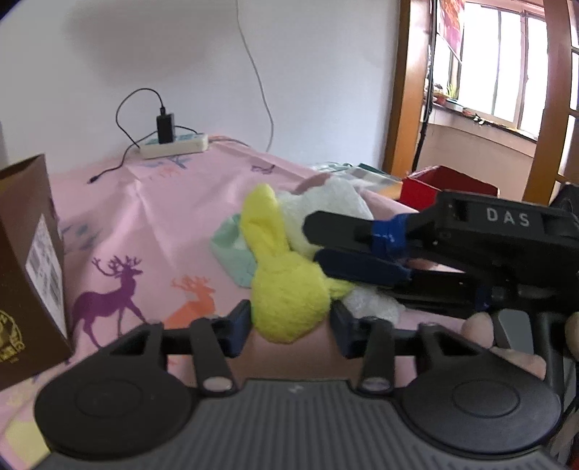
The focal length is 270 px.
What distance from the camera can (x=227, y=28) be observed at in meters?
0.568

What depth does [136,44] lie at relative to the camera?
1.428ft

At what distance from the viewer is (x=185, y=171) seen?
0.449 metres

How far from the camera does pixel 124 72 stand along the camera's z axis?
1.494 feet

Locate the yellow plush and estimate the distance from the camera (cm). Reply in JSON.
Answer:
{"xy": [286, 286], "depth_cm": 13.5}

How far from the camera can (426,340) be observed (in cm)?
7.8

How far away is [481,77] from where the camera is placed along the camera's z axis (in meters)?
1.680

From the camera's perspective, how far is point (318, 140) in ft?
3.343

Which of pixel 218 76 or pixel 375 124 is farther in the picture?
pixel 375 124

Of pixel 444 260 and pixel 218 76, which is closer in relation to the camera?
pixel 444 260

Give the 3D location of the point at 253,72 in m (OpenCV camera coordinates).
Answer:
(-0.134, -0.514, 0.702)

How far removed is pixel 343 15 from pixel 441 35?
41.23 inches

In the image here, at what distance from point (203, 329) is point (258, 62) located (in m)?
0.842

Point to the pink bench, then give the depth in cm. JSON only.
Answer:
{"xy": [174, 203], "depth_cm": 32.7}

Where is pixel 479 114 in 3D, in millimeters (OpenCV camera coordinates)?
(1593, -1108, 1778)

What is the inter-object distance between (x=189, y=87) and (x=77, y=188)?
40.3 centimetres

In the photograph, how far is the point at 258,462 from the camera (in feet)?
0.119

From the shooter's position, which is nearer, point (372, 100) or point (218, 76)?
point (218, 76)

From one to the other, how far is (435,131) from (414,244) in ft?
7.973
